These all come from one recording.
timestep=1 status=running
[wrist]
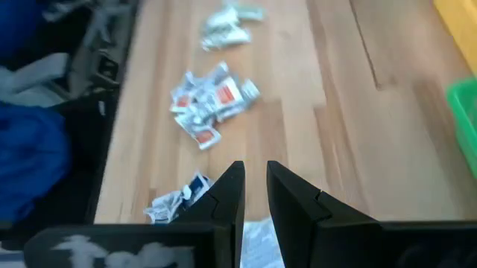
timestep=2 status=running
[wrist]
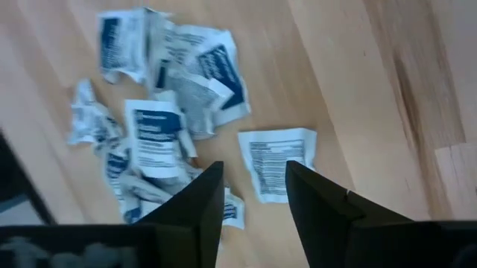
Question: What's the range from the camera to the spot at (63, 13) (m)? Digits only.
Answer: 0.168

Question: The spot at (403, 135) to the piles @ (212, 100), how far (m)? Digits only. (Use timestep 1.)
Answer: 0.191

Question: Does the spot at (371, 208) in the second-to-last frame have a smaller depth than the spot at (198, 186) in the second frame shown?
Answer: no

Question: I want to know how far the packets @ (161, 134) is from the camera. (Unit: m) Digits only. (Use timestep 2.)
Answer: 0.145

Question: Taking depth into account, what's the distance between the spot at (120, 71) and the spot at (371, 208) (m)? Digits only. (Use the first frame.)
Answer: 0.415

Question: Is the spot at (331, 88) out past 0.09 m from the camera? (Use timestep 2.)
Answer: yes

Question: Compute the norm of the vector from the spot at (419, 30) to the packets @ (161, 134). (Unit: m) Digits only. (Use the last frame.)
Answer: 0.145

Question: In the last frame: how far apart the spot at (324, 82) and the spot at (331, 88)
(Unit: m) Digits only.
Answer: 0.005

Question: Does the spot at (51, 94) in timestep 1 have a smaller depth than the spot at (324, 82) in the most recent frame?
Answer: no

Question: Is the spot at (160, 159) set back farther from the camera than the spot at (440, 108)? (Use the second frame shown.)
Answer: yes

